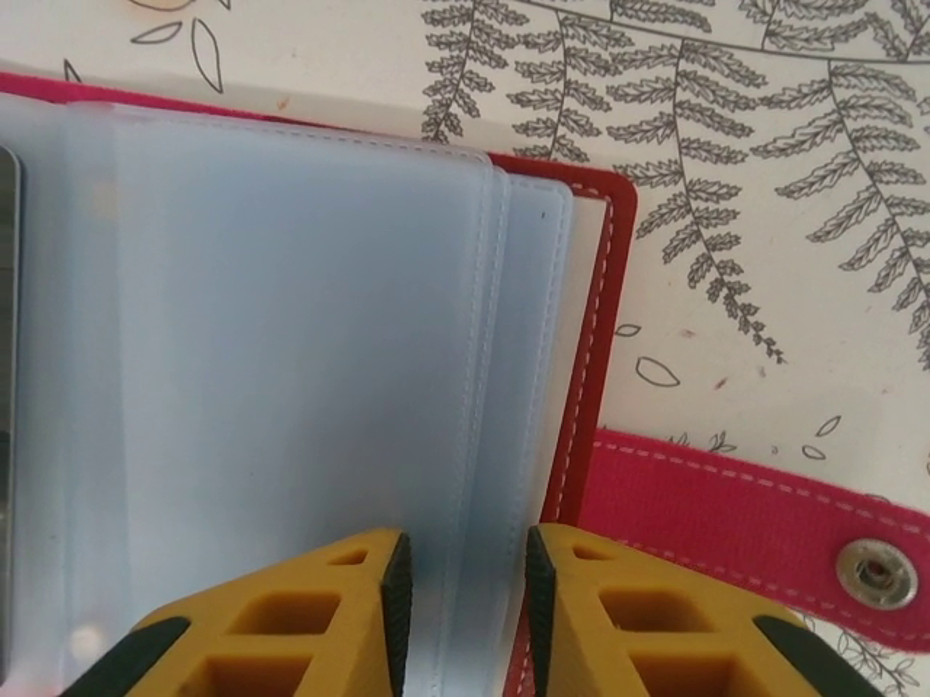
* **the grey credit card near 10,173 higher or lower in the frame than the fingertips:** higher
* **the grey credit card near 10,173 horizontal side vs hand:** left
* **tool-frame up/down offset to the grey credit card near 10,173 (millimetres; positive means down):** -59
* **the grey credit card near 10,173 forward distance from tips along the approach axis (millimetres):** 14
